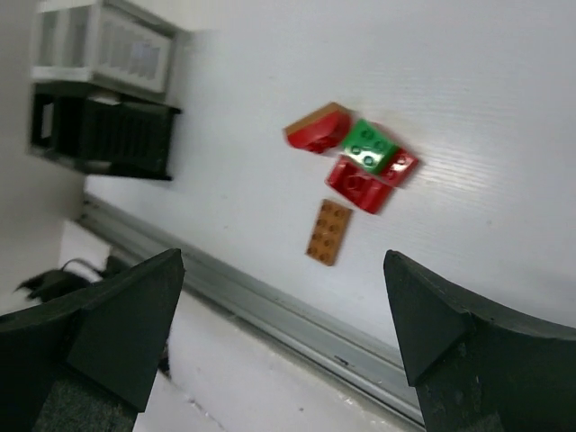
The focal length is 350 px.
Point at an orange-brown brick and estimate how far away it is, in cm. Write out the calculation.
Location: (329, 231)
Endpoints: (319, 261), (339, 203)
Apparent size = √((339 - 319)² + (261 - 203)²) = 61 px
Physical size ≈ 6.4 cm
Distance from the camera = focal length · physical size / apparent size = 350 · 6.4 / 61 = 36.7 cm
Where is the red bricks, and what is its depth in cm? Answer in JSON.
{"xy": [358, 182], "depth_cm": 33.0}
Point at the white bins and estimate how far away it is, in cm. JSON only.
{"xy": [99, 40], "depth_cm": 41.4}
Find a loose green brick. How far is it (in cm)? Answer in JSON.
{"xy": [367, 144], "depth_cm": 30.3}
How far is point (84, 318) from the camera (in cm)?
8.1
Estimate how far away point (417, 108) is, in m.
0.316
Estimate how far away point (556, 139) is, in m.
0.257
